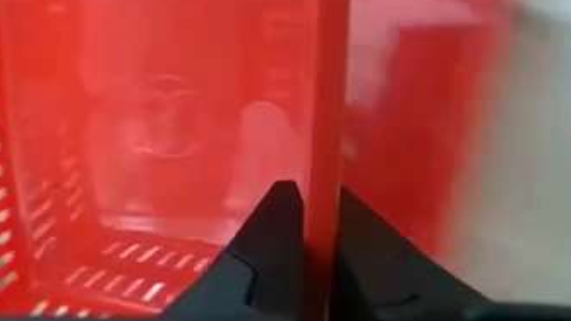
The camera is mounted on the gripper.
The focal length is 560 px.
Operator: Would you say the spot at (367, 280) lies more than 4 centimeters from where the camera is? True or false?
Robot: True.
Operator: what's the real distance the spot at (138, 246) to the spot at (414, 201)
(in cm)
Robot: 12.2
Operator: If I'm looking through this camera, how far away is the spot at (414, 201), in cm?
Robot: 25.0
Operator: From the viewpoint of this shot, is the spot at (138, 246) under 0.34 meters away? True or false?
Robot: True.
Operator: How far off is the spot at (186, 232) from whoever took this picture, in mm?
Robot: 187
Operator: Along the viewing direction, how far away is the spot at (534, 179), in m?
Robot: 0.227
